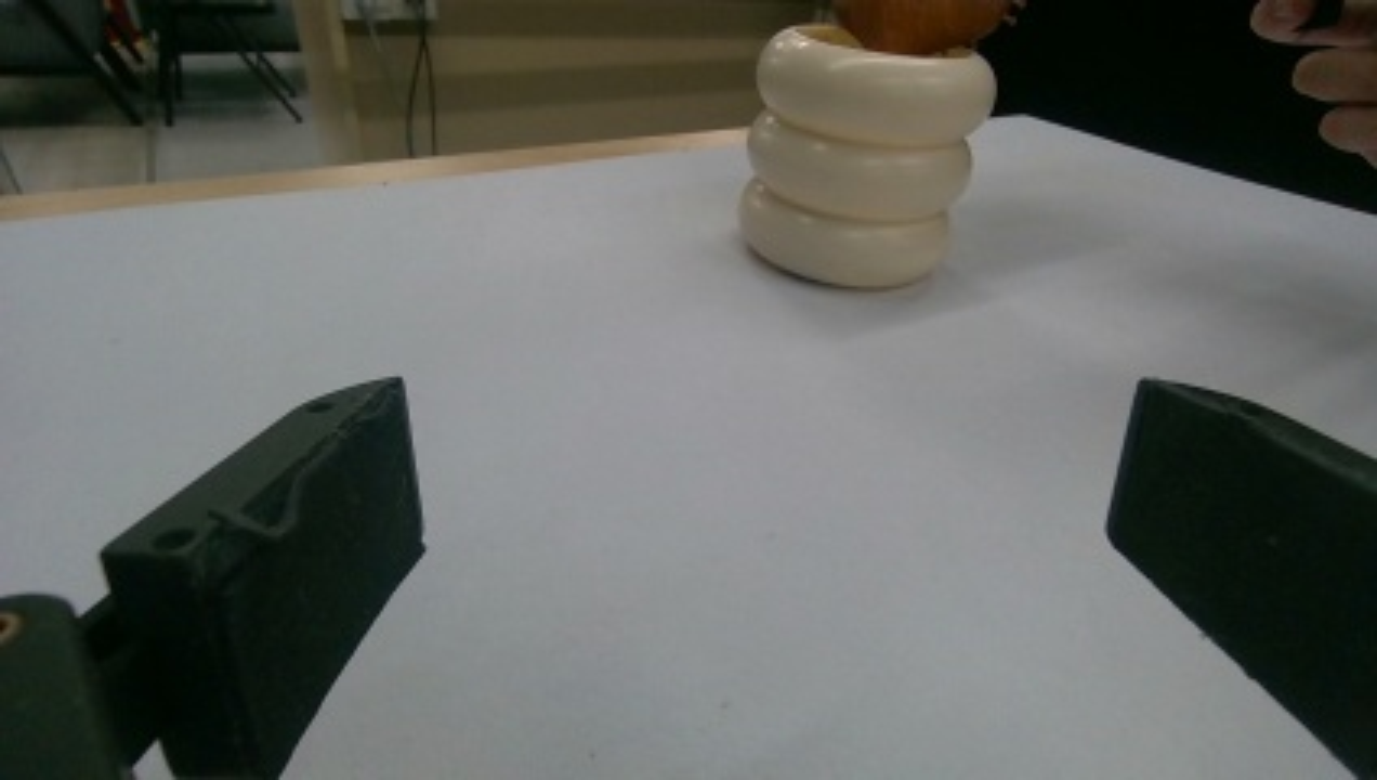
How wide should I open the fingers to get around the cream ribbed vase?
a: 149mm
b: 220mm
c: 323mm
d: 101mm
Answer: d: 101mm
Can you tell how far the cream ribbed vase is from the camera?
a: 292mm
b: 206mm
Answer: a: 292mm
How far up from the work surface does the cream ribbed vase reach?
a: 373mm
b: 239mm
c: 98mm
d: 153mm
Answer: c: 98mm
